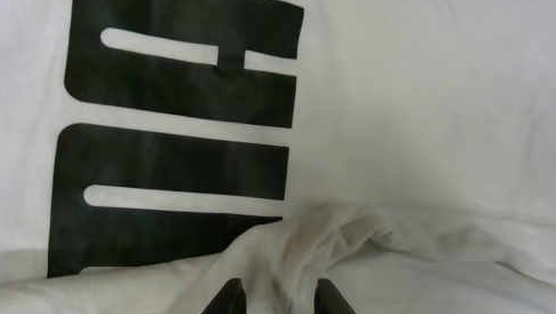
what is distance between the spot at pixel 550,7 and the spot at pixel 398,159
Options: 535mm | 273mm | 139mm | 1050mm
139mm
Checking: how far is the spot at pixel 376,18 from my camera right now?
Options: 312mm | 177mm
177mm
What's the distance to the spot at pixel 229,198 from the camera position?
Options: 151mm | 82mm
151mm
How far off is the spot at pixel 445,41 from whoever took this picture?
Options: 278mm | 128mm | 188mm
188mm
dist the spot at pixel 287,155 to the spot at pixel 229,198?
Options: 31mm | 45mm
31mm
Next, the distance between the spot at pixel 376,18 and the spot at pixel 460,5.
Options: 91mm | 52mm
52mm
